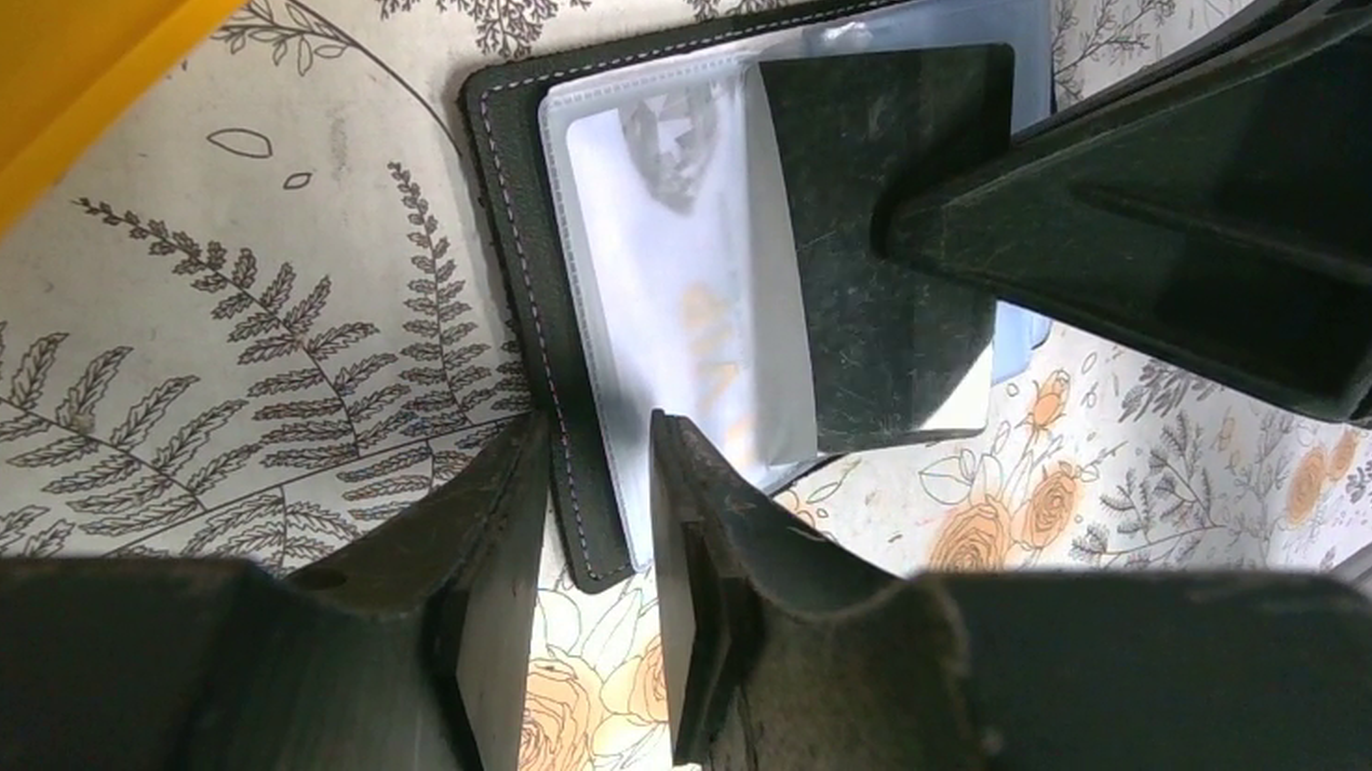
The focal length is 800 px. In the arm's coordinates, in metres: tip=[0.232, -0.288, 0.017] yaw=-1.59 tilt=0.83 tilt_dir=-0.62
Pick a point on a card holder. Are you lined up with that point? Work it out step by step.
Card holder: at (507, 90)
Going straight down, the gripper lands at: (594, 430)
Error right in the picture ≈ -0.015 m
Error up in the picture ≈ 0.061 m
Picture right, in the arm's axes = (cos(yaw), sin(yaw)) = (cos(-1.59), sin(-1.59)) = (-0.019, -1.000)
Picture up, in the arm's axes = (-sin(yaw), cos(yaw)) = (1.000, -0.019)
Move = error right × picture right + error up × picture up = -0.015 × (-0.019, -1.000) + 0.061 × (1.000, -0.019) = (0.061, 0.014) m
Goal = tip + move = (0.232, -0.288) + (0.061, 0.014) = (0.293, -0.274) m
Distance to move = √(0.061² + 0.014²) = 0.063 m
Lined up (within 0.02 m)? 0.063 ≥ 0.02, so no
